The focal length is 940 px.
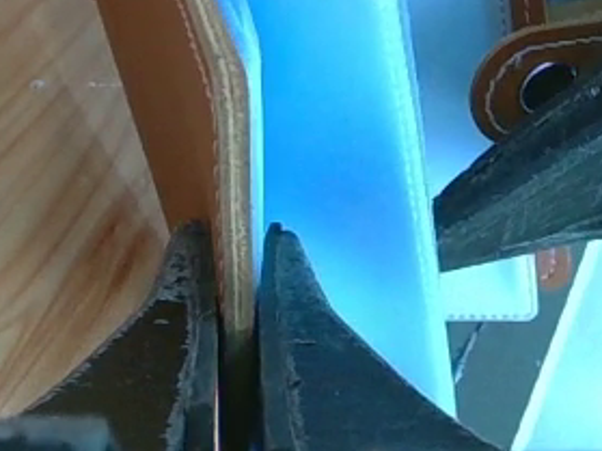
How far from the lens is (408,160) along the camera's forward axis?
4.83 inches

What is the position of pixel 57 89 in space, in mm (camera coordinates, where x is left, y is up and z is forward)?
(46, 25, 171)

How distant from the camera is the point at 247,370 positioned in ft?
0.35

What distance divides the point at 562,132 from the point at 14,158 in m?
0.10

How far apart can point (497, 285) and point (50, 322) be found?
0.08m

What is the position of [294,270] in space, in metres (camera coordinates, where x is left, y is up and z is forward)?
(0.001, -0.006, 0.121)

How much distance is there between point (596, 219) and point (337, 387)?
75 mm

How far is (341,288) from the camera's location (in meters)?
0.13

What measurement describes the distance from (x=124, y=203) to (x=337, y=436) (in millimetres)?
120

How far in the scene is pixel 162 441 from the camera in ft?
0.24

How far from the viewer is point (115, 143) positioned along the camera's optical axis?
18.3 centimetres

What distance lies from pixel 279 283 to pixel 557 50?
0.179 ft

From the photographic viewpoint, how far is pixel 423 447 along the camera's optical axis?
0.246ft

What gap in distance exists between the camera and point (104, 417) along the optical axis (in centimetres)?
7.9

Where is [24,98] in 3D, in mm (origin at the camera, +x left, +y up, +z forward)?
(50, 23, 165)

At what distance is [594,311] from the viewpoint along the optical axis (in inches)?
15.31

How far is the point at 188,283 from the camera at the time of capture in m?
0.12

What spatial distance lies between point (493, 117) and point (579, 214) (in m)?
0.02
